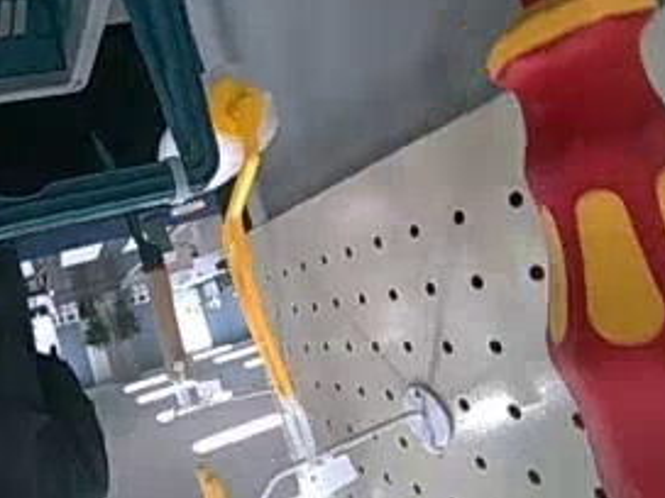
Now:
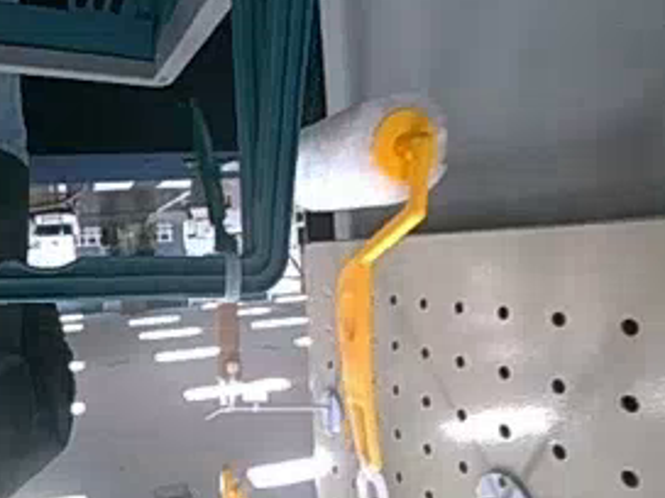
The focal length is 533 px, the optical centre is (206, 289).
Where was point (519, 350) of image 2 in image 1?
[397, 270]
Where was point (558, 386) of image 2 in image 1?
[430, 289]
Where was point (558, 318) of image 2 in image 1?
[413, 231]
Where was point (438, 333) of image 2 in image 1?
[341, 281]
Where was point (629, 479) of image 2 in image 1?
[496, 347]
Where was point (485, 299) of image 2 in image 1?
[362, 236]
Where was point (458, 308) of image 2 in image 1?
[348, 253]
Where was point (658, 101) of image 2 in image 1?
[441, 36]
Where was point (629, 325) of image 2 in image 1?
[458, 216]
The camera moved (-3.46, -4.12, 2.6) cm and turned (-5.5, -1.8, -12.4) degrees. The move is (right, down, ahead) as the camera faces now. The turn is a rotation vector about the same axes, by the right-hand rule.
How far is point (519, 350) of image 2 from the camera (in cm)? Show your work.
Match in image 1: (397, 270)
Lens distortion: small
Without the rotation = (397, 270) rotated by (5.5, 1.8, 12.4) degrees = (422, 262)
Parallax in x = 422 - 519 = -97 px
Pixels from centre = 422 - 206 = 216 px
Depth = (focal length * move right - pixels from centre * move ahead) / parallax = (533 * (-3.46) - 216 * 2.6) / (-97) = (-1844.18 - 561.6) / (-97) = -2405.78 / (-97) = 24.8 cm
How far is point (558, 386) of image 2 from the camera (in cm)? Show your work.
Match in image 1: (430, 289)
Lens distortion: small
Without the rotation = (430, 289) rotated by (5.5, 1.8, 12.4) degrees = (450, 288)
Parallax in x = 450 - 558 = -108 px
Pixels from centre = 450 - 206 = 244 px
Depth = (focal length * move right - pixels from centre * move ahead) / parallax = (533 * (-3.46) - 244 * 2.6) / (-108) = (-1844.18 - 634.4) / (-108) = -2478.58 / (-108) = 22.9 cm
